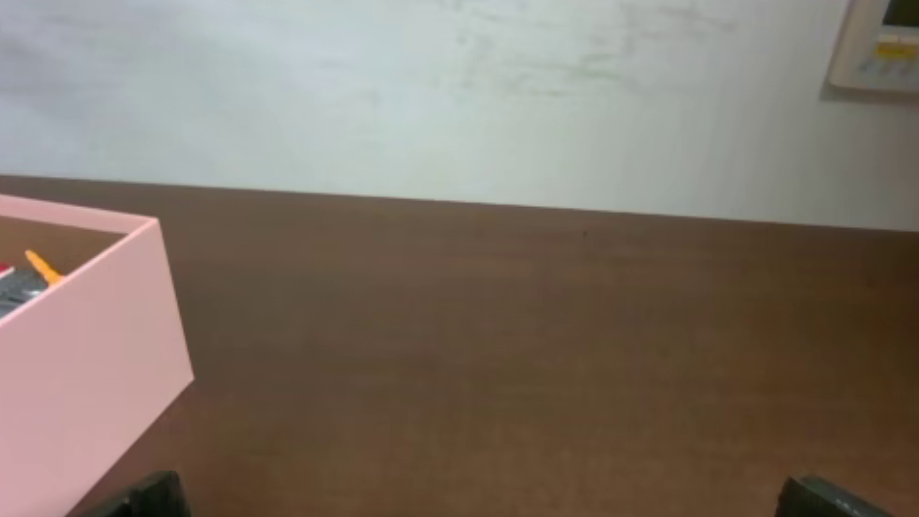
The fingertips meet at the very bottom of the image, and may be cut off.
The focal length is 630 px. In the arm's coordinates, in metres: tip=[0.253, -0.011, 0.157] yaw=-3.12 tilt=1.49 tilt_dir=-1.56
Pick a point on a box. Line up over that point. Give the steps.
Box: at (14, 421)
Where the gripper would land: below the picture
Offset right in the picture: about -0.180 m
Offset up in the picture: about 0.118 m
Picture right, in the arm's axes = (cos(yaw), sin(yaw)) = (cos(-3.12), sin(-3.12)) = (-1.000, -0.022)
Picture up, in the arm's axes = (-sin(yaw), cos(yaw)) = (0.022, -1.000)
Move = offset right * picture right + offset up * picture up = -0.180 * (-1.000, -0.022) + 0.118 * (0.022, -1.000) = (0.183, -0.114) m
Goal = tip + move = (0.253, -0.011) + (0.183, -0.114) = (0.436, -0.125) m
Distance to move = sqrt(0.183^2 + (-0.114)^2) = 0.216 m
Already lined up (within 0.02 m)? 0.216 >= 0.02, so no
